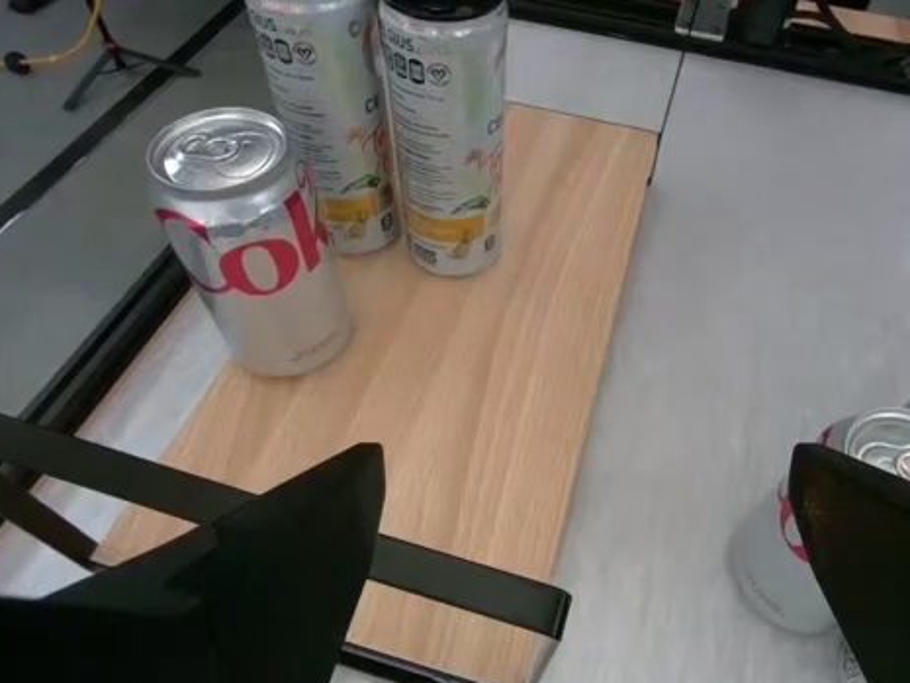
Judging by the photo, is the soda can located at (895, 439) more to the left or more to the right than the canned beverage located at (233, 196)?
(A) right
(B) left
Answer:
(A)
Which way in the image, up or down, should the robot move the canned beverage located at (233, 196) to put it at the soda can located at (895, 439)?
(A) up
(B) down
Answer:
(B)
